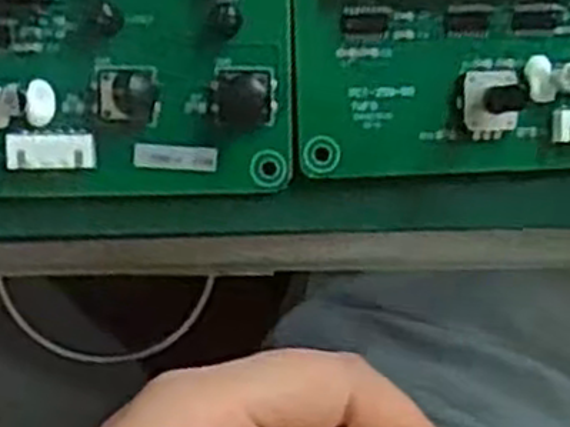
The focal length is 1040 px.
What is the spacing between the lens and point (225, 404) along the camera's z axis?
24.1 cm

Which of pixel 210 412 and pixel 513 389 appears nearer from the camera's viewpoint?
pixel 210 412

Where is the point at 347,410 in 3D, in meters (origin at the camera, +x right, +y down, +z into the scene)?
(0.015, 0.047, 0.247)

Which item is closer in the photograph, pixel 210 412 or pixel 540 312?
pixel 210 412

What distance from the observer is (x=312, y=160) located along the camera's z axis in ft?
0.782

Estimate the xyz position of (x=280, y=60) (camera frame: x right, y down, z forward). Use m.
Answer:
(-0.001, -0.035, 0.237)

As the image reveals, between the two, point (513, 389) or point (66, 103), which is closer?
point (66, 103)

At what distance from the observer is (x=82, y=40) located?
233 millimetres

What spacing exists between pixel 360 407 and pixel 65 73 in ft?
0.337

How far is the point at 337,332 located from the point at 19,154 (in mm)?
256

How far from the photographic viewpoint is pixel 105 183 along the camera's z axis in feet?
0.777

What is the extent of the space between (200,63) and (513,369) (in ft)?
0.761

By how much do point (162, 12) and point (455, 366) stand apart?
0.806ft

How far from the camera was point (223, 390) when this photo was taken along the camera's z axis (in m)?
0.242

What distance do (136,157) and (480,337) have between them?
0.231m

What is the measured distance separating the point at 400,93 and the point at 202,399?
0.084m

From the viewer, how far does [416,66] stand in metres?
0.239

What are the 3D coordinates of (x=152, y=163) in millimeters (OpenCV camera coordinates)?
(-30, -11, 237)

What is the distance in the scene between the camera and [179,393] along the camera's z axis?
24.2 cm

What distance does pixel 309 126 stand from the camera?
23.8 cm

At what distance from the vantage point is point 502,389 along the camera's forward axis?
0.415 meters
